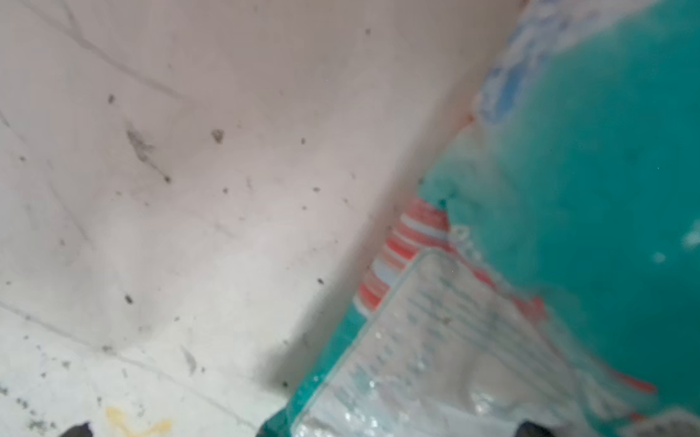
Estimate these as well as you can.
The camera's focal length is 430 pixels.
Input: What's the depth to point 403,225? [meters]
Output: 0.094 m from the camera.
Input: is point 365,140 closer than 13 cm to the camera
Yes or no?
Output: Yes
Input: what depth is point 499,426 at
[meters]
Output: Point 499,426 sits about 0.094 m away.
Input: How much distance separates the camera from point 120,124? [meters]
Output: Roughly 0.084 m.
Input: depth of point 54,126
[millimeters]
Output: I'd estimate 83 mm.
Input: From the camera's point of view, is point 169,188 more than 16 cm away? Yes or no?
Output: No
